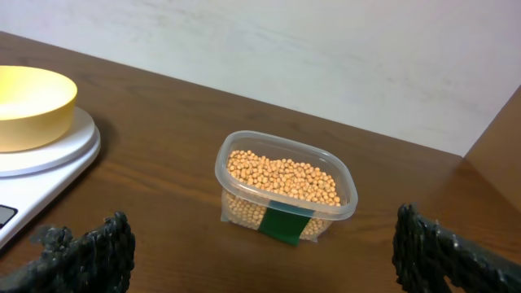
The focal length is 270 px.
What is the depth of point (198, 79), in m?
0.600
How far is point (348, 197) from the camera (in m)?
0.293
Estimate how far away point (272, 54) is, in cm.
56.7
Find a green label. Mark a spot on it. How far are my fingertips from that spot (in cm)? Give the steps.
Where the fingertips would meet: at (257, 242), depth ~ 9.5 cm
Green label: at (286, 224), depth ~ 28.3 cm
Ahead = object depth - fingertip depth = 28.3 - 9.5 = 18.8 cm
Right of the fingertips ~ 3.1 cm
Down from the fingertips ~ 5.0 cm
Straight-line distance = sqrt(ahead**2 + right**2 + down**2) = sqrt(18.8**2 + 3.1**2 + 5.0**2) = 19.7 cm
